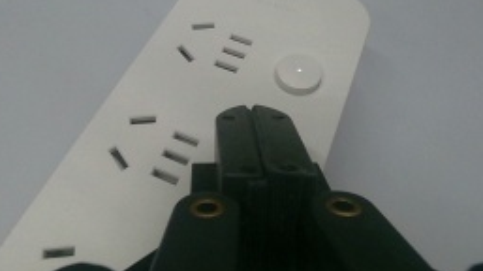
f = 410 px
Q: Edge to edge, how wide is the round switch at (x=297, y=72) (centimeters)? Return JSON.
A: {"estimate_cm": 1.5}
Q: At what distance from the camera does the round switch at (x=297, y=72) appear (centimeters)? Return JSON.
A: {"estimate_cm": 12.8}
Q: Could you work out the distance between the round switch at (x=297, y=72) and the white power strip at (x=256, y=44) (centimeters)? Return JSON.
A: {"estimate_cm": 1.8}
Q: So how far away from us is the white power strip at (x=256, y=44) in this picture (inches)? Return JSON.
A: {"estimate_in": 5.4}
